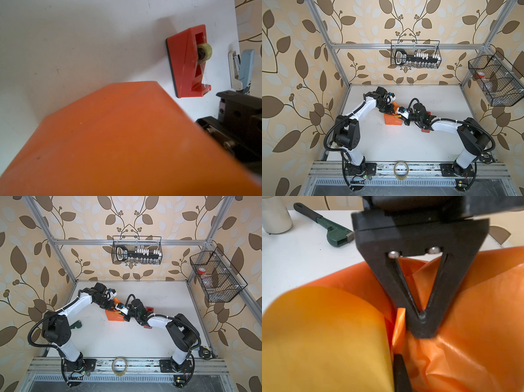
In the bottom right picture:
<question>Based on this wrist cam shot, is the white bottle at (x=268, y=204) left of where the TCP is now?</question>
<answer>Yes.</answer>
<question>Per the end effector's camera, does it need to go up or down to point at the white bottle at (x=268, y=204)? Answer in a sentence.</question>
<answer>In the gripper's camera frame, the direction toward the white bottle at (x=268, y=204) is up.</answer>
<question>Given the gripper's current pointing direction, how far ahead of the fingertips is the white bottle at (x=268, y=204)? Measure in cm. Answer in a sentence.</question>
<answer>Along the tool axis, the white bottle at (x=268, y=204) sits beyond the tool tip by 30cm.</answer>
